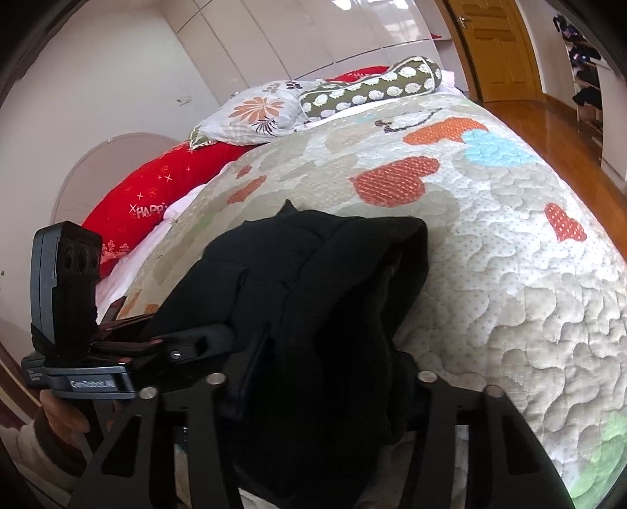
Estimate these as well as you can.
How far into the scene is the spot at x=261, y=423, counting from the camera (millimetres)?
approximately 76 millimetres
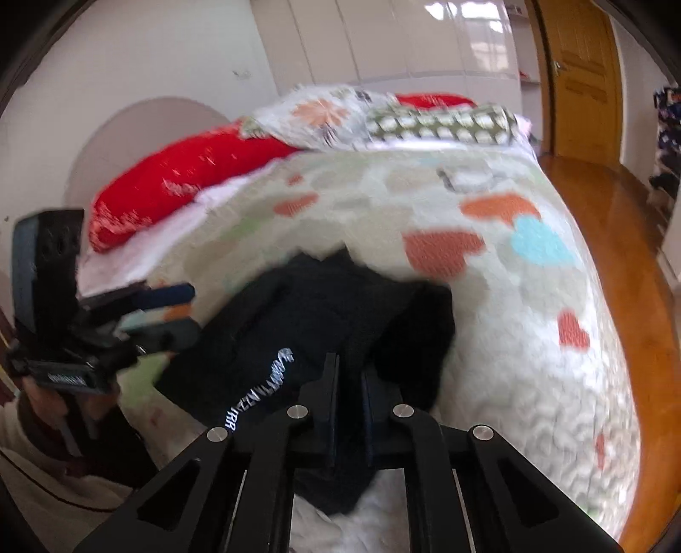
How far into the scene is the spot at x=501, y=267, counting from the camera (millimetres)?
approximately 234 millimetres
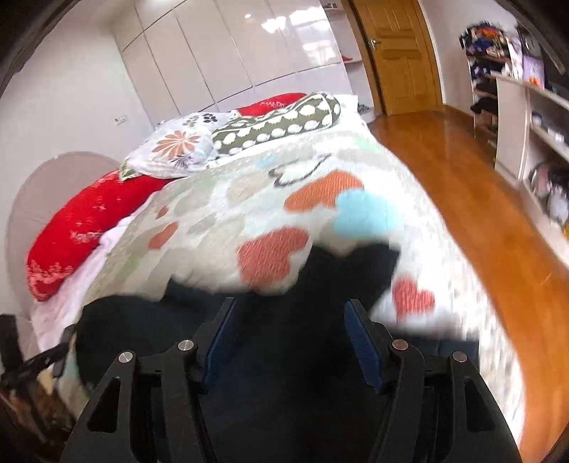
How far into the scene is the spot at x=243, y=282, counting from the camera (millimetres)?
approximately 243 millimetres
